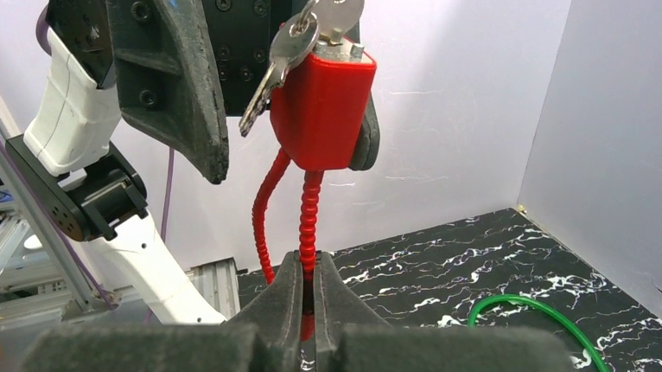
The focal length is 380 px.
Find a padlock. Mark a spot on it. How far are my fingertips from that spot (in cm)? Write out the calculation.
Where the fingertips would meet: pixel (309, 259), depth: about 14.9 cm
Padlock: pixel (320, 99), depth: about 10.1 cm
Ahead = object depth - fingertip depth = 10.1 - 14.9 = -4.8 cm
Right of the fingertips: about 0.3 cm
Down from the fingertips: about -4.9 cm
Distance = sqrt(ahead^2 + right^2 + down^2) = sqrt((-4.8)^2 + 0.3^2 + (-4.9)^2) = 6.9 cm
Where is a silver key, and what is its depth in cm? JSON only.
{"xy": [294, 41], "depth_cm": 9.5}
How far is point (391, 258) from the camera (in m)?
0.823
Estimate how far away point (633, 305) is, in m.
0.671
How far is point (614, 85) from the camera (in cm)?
66.5
